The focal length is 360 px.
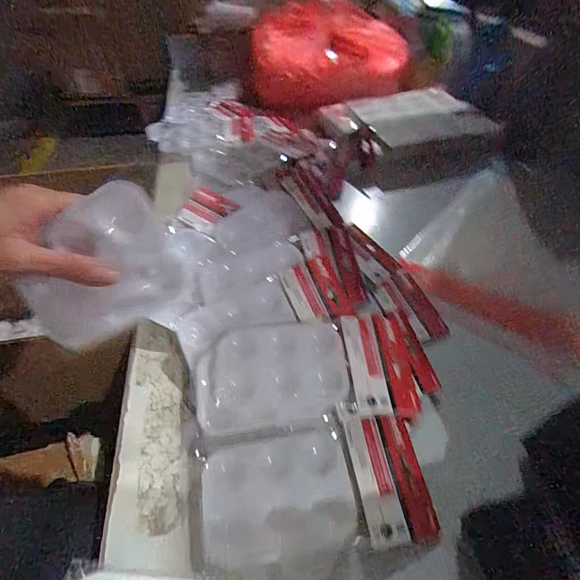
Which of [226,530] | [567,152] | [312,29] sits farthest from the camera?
[312,29]

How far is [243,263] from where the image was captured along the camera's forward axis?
1.387 feet

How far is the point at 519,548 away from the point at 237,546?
0.211 metres

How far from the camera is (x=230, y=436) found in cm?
32.4

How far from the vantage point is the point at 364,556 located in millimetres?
282

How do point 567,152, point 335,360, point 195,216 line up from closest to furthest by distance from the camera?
point 335,360 → point 195,216 → point 567,152

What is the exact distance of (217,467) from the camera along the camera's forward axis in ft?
1.014

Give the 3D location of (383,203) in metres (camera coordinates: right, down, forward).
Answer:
(0.172, -0.158, 0.658)

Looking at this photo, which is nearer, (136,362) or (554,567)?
(554,567)

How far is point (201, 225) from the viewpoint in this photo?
18.06 inches

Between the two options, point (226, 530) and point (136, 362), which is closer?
point (226, 530)

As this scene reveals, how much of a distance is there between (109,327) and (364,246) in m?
0.341

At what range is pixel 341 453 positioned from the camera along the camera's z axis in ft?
1.048

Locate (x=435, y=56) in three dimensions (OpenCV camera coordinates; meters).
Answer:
(0.351, -0.562, 0.860)

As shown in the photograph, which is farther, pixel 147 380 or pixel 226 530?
pixel 147 380

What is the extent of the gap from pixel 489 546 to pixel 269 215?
387 mm

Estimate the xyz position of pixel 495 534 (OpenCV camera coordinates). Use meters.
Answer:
(0.159, 0.189, 0.275)

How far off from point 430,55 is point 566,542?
972 mm

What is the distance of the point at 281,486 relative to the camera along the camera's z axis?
30.5cm

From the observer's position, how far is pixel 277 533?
283mm

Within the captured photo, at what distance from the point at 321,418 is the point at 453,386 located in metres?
0.153

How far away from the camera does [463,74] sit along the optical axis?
2.589 ft

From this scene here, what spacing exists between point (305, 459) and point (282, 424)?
0.117ft
